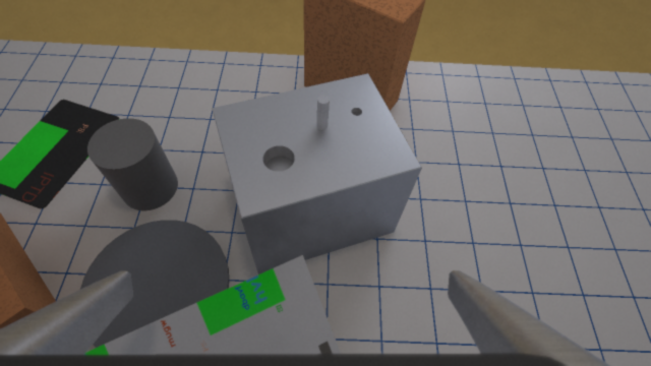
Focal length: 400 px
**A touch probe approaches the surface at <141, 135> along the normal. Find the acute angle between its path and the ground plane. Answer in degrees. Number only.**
90

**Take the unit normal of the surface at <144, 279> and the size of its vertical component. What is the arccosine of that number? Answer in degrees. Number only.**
0

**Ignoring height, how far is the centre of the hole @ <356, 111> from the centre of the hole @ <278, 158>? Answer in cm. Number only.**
5.2

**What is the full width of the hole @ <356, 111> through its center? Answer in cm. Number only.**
0.6

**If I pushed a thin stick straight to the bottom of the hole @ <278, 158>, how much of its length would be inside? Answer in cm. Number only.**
0.9

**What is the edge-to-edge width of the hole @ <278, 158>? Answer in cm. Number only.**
1.6

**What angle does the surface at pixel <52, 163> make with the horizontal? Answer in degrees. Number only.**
0

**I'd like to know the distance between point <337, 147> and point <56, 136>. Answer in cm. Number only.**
22.4

